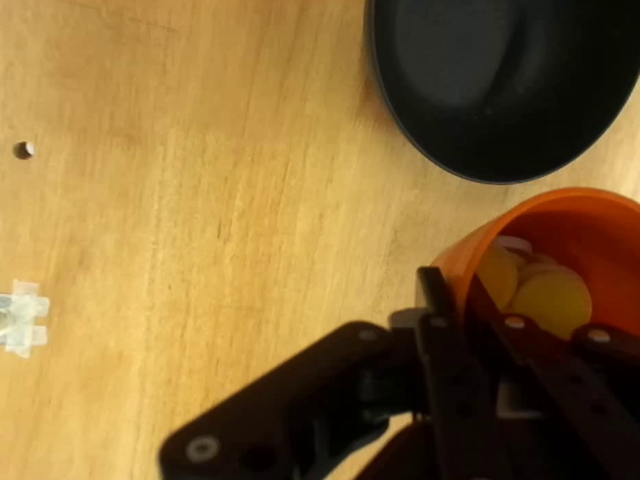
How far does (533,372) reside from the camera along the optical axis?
0.324 feet

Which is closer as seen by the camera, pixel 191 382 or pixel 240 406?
pixel 240 406

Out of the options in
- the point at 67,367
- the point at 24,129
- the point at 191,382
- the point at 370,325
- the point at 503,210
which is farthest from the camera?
the point at 503,210

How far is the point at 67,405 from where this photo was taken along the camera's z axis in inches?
13.06

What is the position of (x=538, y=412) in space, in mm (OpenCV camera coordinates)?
(43, 34, 96)

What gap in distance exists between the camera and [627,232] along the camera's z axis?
0.165 meters

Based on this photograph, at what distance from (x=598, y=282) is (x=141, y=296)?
258mm

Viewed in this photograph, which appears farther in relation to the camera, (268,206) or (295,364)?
(268,206)

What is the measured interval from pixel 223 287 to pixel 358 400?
225 mm

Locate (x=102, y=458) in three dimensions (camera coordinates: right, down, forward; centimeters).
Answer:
(-14.6, 14.7, 34.9)

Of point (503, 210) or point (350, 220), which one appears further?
point (503, 210)

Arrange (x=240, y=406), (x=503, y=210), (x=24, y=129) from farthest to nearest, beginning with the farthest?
(x=503, y=210) > (x=24, y=129) > (x=240, y=406)

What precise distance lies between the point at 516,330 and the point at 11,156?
0.277 m

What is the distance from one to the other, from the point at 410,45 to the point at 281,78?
0.084m

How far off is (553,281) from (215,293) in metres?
0.217

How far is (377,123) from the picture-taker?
327 millimetres

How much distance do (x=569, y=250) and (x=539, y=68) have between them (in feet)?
0.617

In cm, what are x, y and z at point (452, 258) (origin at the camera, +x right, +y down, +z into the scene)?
(4.4, 0.6, 16.4)

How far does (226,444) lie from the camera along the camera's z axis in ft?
0.285

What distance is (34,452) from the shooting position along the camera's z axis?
336 mm

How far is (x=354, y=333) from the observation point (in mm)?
119

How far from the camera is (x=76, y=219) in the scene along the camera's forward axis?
301 millimetres

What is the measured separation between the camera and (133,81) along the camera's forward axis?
28.6cm
